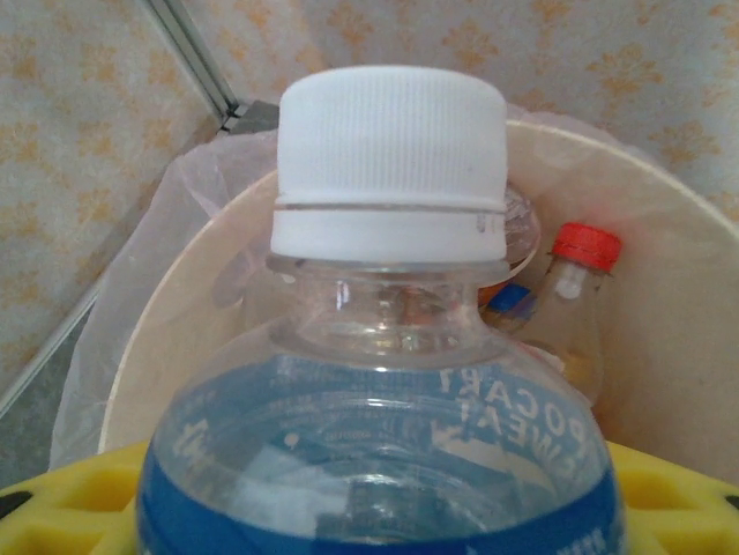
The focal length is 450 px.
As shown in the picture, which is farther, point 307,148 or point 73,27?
point 73,27

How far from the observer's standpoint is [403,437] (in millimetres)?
65

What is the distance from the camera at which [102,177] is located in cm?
62.9

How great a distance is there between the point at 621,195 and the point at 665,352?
0.080m

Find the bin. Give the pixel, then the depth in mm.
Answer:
(693, 347), 196 mm

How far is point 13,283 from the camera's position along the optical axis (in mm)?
578

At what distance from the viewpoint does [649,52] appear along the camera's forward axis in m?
0.364

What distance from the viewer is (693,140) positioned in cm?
40.9

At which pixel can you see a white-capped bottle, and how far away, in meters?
[387,347], 0.075 meters

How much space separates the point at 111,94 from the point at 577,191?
625mm

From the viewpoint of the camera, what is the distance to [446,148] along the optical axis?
0.241 ft

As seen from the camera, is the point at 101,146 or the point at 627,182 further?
the point at 101,146

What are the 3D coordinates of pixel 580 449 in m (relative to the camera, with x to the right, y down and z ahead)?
(0.031, 0.027, 0.068)

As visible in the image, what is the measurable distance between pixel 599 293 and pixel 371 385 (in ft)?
0.675

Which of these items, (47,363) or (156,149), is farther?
(156,149)

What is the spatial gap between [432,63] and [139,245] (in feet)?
1.295

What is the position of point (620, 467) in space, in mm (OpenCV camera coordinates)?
(39, 31, 72)

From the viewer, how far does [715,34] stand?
332mm

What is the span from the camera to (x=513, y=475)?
0.205ft
